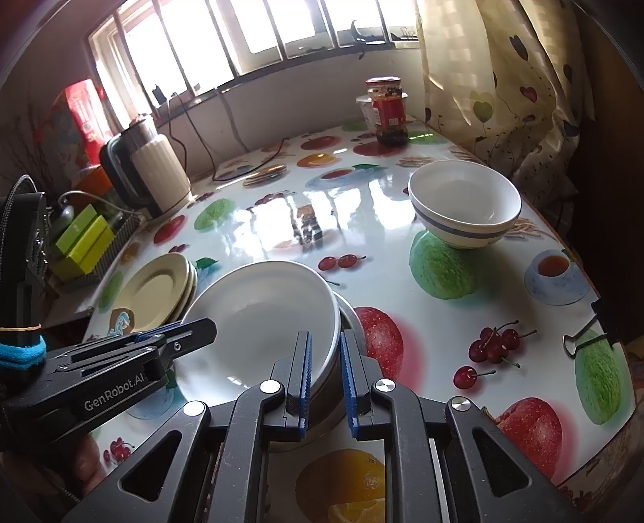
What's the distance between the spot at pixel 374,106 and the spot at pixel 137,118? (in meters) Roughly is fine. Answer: 0.74
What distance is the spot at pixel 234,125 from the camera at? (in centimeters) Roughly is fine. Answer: 58
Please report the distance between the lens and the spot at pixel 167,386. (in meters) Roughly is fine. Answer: 0.20
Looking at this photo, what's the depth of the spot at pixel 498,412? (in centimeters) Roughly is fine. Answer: 12
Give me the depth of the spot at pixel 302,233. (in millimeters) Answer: 300
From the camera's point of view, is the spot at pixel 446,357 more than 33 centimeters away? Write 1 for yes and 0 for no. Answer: 0
